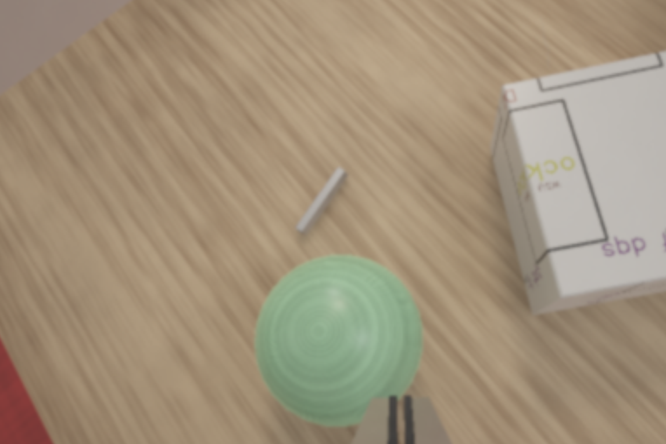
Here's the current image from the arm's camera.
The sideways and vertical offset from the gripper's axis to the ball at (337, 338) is 2.1 centimeters left and 0.8 centimeters up.
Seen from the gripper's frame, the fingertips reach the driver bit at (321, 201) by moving 3.9 centimeters left, 4.7 centimeters up and 12.4 centimeters forward.
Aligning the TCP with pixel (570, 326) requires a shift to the right.
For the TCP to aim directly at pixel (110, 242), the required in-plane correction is 15.4 centimeters left and 2.4 centimeters up.
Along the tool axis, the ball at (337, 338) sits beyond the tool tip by 3.8 centimeters.
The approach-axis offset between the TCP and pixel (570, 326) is 9.3 centimeters.
